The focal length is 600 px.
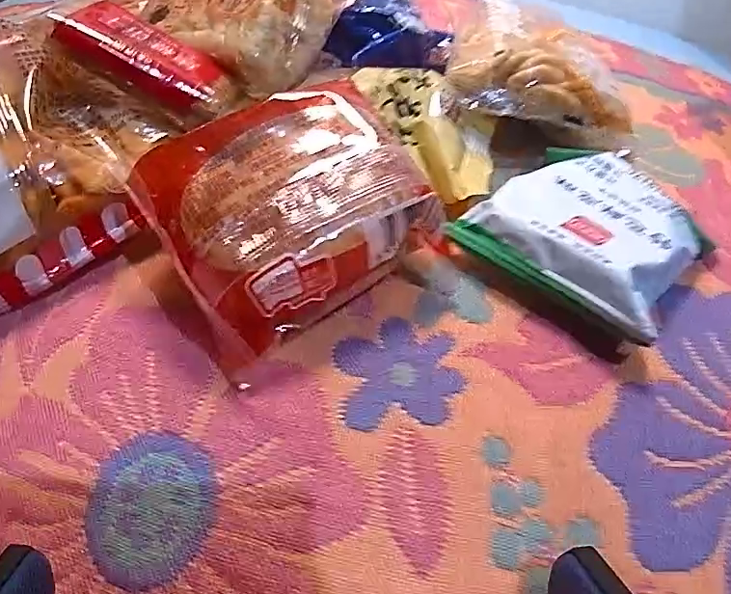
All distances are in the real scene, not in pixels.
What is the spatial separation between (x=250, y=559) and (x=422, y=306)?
8.2cm

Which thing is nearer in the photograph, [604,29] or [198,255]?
[198,255]

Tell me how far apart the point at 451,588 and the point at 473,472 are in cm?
2.8

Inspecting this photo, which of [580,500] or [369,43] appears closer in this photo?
[580,500]

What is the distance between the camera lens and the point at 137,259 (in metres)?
0.166

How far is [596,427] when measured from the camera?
0.446 feet

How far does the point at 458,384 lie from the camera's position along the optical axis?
0.144 metres

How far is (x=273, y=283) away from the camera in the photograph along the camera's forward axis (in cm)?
13.1

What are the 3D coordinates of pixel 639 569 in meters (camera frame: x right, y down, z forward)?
(0.062, 0.056, 0.109)

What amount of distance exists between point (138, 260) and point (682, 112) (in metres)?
0.265

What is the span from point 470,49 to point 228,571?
0.608 ft

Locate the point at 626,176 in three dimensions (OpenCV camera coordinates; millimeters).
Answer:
(85, -41, 177)

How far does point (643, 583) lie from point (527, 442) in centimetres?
4.3

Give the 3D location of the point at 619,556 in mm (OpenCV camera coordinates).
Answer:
(57, 54, 112)

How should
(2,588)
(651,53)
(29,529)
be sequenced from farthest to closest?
1. (651,53)
2. (29,529)
3. (2,588)

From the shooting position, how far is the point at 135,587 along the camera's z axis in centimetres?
10.1

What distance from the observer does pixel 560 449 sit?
0.131 meters

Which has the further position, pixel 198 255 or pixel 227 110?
pixel 227 110

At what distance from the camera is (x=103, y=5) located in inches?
6.66

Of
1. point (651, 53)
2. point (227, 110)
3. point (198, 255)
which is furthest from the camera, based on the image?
point (651, 53)

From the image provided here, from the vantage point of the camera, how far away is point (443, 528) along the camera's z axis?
0.117m

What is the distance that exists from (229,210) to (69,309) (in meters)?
0.058

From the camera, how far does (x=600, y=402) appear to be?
14.1cm
